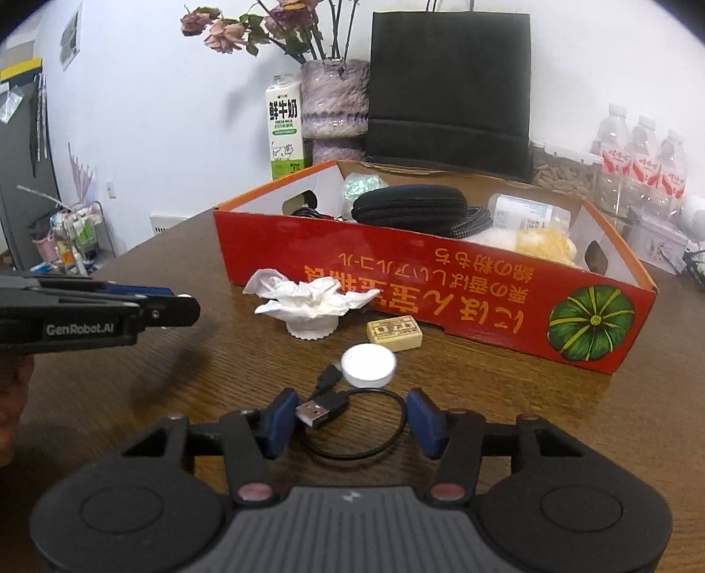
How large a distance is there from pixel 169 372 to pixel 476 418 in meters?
0.19

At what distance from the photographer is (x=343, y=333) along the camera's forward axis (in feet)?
0.74

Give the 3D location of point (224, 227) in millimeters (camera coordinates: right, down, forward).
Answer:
(-105, -74, 246)

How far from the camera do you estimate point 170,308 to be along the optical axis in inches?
5.84

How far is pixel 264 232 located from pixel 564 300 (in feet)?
0.69

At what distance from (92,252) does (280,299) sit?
6.354 feet

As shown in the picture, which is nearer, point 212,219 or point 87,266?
point 212,219

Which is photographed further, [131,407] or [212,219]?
[212,219]

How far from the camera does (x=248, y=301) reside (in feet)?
0.86

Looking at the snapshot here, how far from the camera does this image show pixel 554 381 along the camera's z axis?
18.0 cm

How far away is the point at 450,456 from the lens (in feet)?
0.23

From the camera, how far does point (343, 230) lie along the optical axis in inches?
7.96

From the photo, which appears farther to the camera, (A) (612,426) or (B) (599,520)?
(A) (612,426)

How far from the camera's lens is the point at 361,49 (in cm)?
48.1

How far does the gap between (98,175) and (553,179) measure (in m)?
1.84

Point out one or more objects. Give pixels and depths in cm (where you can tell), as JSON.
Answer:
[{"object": "black USB cable", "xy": [332, 403]}, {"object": "box", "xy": [441, 291], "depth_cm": 20.0}, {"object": "small yellow block", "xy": [395, 335], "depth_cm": 20.5}, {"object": "crumpled white tissue", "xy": [309, 295], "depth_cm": 20.3}]

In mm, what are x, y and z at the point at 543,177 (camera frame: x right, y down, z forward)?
(282, -208, 395)

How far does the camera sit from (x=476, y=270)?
0.596 ft
